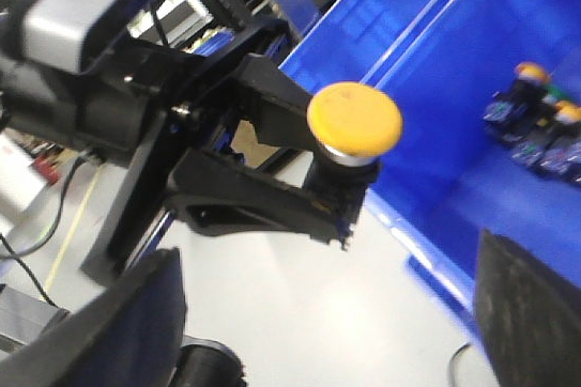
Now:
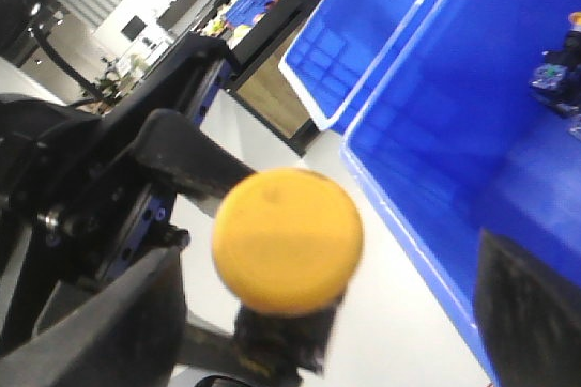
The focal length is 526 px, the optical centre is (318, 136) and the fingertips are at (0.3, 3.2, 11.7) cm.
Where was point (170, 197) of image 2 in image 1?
[233, 127]
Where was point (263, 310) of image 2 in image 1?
[344, 153]
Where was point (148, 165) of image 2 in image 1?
[246, 85]
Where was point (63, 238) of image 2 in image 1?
[180, 129]
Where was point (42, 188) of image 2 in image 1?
[174, 91]
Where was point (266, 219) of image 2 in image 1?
[344, 106]
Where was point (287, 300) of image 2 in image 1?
[359, 147]
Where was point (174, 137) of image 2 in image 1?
[262, 71]
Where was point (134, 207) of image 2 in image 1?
[219, 124]
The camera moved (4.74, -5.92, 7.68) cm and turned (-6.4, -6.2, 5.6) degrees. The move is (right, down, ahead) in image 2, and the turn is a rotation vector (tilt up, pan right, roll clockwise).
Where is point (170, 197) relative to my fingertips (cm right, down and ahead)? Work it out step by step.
Match in image 1: (233, 127)
Lens distortion: small
Without the rotation = (233, 127) rotated by (6.4, 6.2, -5.6) degrees = (287, 74)
Shift in y = 74 - 197 = -123 px
Pixels from centre = 74 - 136 = -62 px
Depth = (focal length × move down - pixels from centre × move ahead) / shift = (526 × (-5.92) - (-62) × 7.68) / (-123) = (-3113.92 - (-476.16)) / (-123) = -2637.76 / (-123) = 21.4 cm
Right of the camera = (x - centre x) × depth / focal length = (170 - 318) × 21.4 / 526 = -6.0 cm
Down from the camera = (y - centre y) × depth / focal length = (197 - 136) × 21.4 / 526 = 2.5 cm
Offset = (right, down, depth) - fingertips = (-6.0, 2.5, 21.4) - (0.3, 3.2, 11.7) = (-6.3, -0.7, 9.7) cm
Between the fingers? no
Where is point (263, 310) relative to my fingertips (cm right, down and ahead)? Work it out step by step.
Match in image 1: (344, 153)
Lens distortion: small
Without the rotation = (344, 153) rotated by (6.4, 6.2, -5.6) degrees = (400, 89)
Shift in y = 89 - 310 = -221 px
Pixels from centre = 89 - 136 = -47 px
Depth = (focal length × move down - pixels from centre × move ahead) / shift = (526 × (-5.92) - (-47) × 7.68) / (-221) = (-3113.92 - (-360.96)) / (-221) = -2752.96 / (-221) = 12.5 cm
Right of the camera = (x - centre x) × depth / focal length = (263 - 318) × 12.5 / 526 = -1.3 cm
Down from the camera = (y - centre y) × depth / focal length = (310 - 136) × 12.5 / 526 = 4.1 cm
Offset = (right, down, depth) - fingertips = (-1.3, 4.1, 12.5) - (0.3, 3.2, 11.7) = (-1.6, 0.9, 0.8) cm
Between the fingers? maybe
